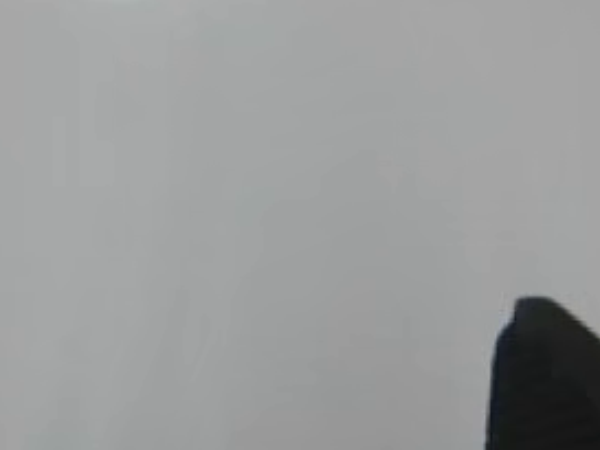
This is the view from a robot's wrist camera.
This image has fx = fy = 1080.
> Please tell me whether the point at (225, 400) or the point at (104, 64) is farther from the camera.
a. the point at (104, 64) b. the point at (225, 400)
a.
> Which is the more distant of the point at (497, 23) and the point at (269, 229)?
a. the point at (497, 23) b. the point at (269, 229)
a.
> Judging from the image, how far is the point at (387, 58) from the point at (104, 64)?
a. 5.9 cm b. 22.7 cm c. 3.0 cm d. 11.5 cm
d.
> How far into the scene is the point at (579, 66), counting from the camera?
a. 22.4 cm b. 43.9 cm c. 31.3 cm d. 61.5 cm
b.
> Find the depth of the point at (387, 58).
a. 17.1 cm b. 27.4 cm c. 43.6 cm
c.
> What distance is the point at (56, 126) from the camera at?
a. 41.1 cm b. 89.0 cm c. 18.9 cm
a.
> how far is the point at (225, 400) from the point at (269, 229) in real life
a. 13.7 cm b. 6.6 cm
b.
